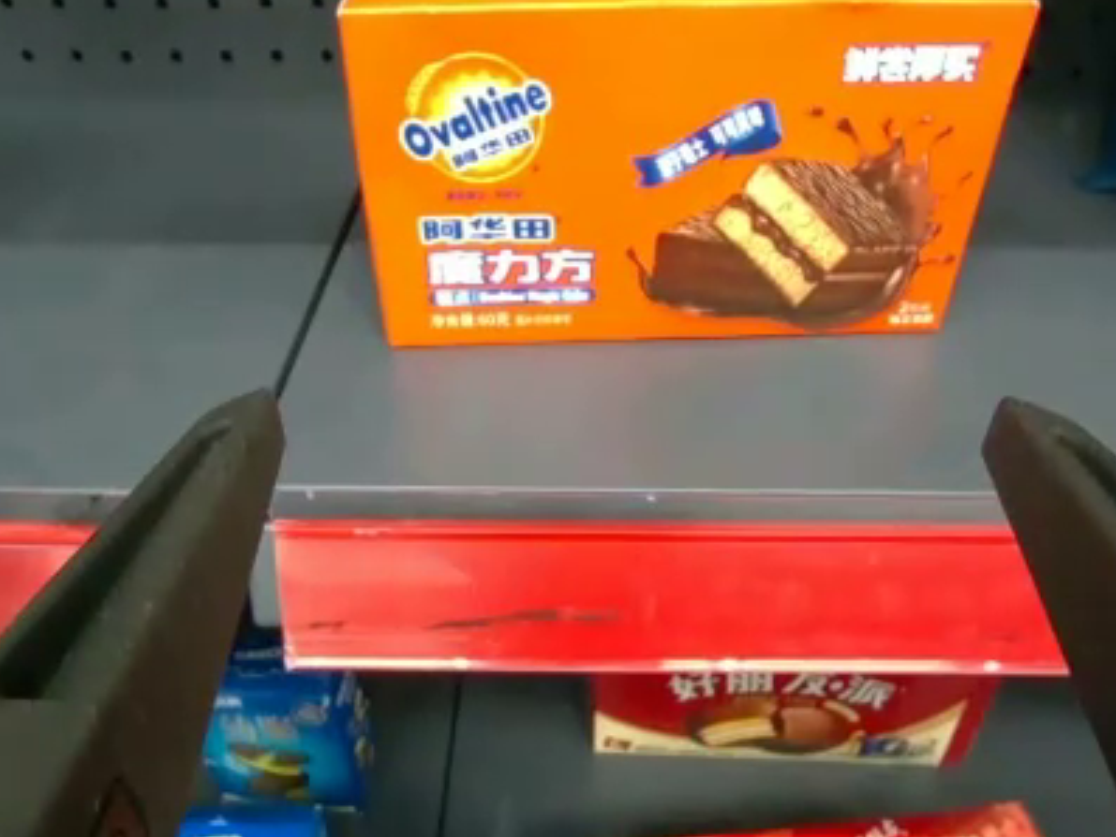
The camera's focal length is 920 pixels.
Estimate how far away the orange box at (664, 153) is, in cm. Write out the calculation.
Real span ≈ 21.2 cm
Edges: (359, 156), (994, 150)
Span in pixels = sqrt((994 - 359)^2 + (156 - 150)^2) = 635 px
Depth = focal length * real span / span in pixels = 920 * 21.2 / 635 = 30.7 cm
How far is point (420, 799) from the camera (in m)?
0.58
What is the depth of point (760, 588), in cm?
25.9
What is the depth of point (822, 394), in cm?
30.0
